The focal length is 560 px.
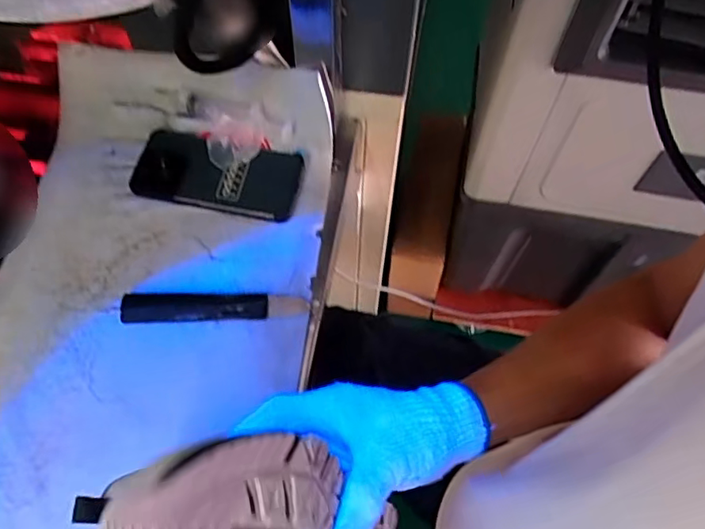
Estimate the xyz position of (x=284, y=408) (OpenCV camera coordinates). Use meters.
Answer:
(-0.048, 0.102, 0.401)

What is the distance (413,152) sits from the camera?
47.15 inches

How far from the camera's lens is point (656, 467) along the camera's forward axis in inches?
9.14

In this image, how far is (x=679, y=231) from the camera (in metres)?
0.845

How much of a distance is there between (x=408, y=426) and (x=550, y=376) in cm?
13.3

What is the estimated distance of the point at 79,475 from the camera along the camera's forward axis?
0.457 meters

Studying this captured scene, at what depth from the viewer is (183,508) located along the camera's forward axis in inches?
8.82

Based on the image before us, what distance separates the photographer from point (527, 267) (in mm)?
1068

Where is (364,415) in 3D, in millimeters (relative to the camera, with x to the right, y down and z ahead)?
(8, 104, 388)

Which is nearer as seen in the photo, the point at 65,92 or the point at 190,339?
the point at 190,339

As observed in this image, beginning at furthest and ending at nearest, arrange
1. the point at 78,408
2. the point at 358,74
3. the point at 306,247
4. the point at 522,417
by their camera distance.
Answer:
the point at 358,74
the point at 306,247
the point at 78,408
the point at 522,417

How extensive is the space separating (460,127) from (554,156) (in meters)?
0.472

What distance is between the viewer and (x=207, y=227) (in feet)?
1.821

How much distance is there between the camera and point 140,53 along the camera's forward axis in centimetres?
60.3

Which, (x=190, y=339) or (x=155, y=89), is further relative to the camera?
(x=155, y=89)

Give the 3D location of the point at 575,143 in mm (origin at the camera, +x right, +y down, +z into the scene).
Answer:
(289, -156, 732)

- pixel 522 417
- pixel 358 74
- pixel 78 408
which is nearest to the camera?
pixel 522 417

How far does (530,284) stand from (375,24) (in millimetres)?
703

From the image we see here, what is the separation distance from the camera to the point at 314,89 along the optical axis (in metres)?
0.549

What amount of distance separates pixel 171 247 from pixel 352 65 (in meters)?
0.284

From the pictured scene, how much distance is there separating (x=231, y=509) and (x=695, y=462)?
0.617 ft

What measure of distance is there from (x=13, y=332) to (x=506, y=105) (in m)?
0.596

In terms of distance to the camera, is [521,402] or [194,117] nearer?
[521,402]
